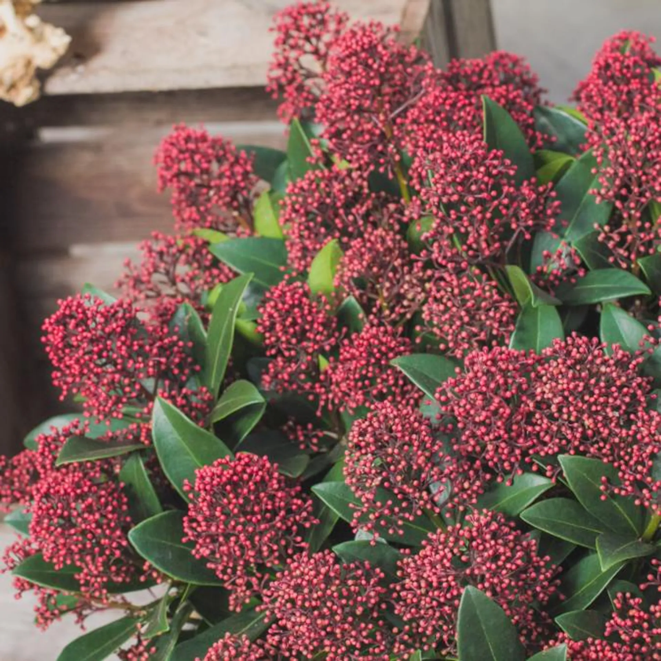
<question>how long is the glossy leaf seen at <223, 330>
Report lengths in m.</question>
<answer>0.080 metres</answer>
<question>What's the depth to the glossy leaf seen at <223, 330> in m?</question>
<answer>0.762 metres</answer>
